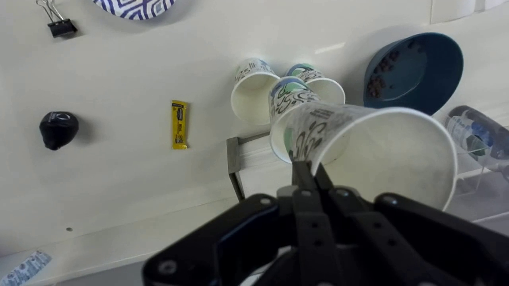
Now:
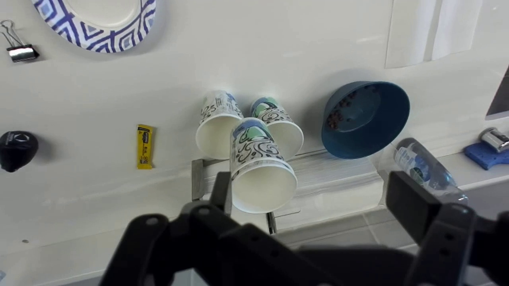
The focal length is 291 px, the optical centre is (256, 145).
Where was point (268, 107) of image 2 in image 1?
[304, 70]
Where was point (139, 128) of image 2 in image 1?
[173, 104]
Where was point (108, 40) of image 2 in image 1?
[140, 7]
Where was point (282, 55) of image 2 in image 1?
[316, 14]
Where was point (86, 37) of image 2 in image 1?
[120, 5]
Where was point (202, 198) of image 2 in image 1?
[239, 173]
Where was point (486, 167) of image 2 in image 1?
out of view
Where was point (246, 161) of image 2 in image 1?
[287, 110]
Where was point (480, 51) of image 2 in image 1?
out of view
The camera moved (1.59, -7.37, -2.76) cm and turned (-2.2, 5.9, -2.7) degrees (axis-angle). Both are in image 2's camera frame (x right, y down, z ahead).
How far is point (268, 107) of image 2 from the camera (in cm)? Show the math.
Match in image 1: (304, 70)
Lens distortion: small
With the camera's turn undone = (304, 70) rotated by (2.2, -5.9, 2.7) degrees = (278, 61)
Disparity in y = 61 - 107 = -46 px
Pixels from centre = 61 - 145 = -84 px
Depth = (focal length · move down - pixels from centre · move ahead) / disparity = (291 · (-7.37) - (-84) · (-2.76)) / (-46) = (-2144.67 - 231.84) / (-46) = -2376.51 / (-46) = 51.7 cm
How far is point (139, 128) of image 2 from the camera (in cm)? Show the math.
Match in image 1: (173, 104)
Lens distortion: small
With the camera's turn undone = (173, 104) rotated by (2.2, -5.9, 2.7) degrees = (141, 86)
Disparity in y = 86 - 128 = -42 px
Pixels from centre = 86 - 145 = -59 px
Depth = (focal length · move down - pixels from centre · move ahead) / disparity = (291 · (-7.37) - (-59) · (-2.76)) / (-42) = (-2144.67 - 162.84) / (-42) = -2307.51 / (-42) = 54.9 cm
